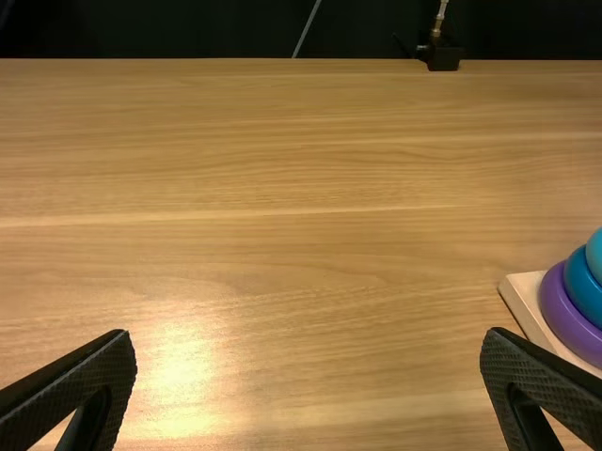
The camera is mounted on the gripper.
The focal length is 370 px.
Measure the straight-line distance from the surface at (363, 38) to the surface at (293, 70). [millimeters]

140

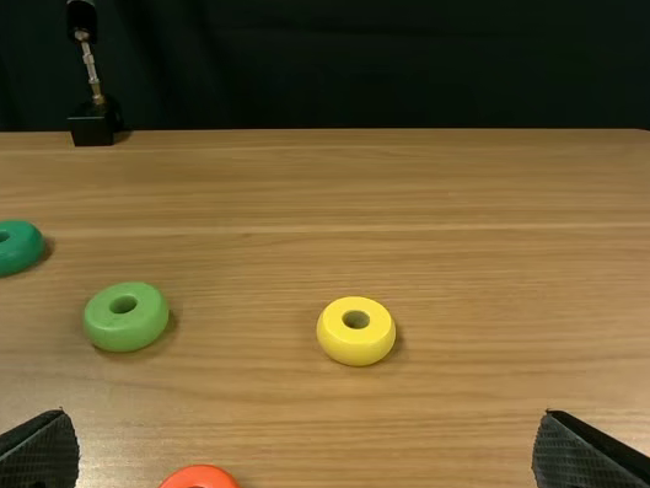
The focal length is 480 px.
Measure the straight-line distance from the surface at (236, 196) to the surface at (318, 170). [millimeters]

99

